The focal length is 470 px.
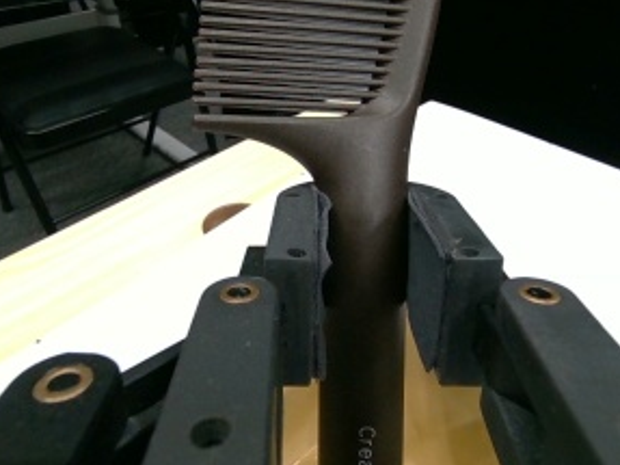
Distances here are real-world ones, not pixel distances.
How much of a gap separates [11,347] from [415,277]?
261 mm

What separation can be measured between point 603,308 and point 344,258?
0.796ft

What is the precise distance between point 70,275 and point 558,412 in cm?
31.3

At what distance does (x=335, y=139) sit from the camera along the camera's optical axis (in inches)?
3.77

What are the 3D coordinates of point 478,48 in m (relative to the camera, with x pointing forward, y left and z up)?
(1.022, -0.378, 0.411)

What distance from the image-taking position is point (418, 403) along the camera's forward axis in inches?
7.17

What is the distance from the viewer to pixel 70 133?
2.967ft

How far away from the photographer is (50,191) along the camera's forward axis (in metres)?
1.399

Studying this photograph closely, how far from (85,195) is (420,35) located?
1.455 m

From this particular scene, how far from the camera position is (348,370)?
0.101m

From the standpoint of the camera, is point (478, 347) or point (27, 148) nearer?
point (478, 347)

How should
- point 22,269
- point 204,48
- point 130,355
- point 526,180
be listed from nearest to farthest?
1. point 204,48
2. point 130,355
3. point 22,269
4. point 526,180

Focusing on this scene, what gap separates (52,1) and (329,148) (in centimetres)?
90.3

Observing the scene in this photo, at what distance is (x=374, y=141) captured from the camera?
0.096 meters

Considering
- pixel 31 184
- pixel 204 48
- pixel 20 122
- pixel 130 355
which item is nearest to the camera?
pixel 204 48

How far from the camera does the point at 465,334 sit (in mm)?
82

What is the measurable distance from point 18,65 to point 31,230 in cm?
46.4

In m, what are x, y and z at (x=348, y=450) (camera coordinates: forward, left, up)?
(0.104, -0.009, -0.048)

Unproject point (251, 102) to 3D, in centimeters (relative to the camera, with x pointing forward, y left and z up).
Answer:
(9.8, 1.2, 2.7)

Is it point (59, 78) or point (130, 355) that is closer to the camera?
point (130, 355)

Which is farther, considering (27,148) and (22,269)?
(27,148)

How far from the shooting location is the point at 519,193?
1.159 feet

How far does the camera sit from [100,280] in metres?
0.306
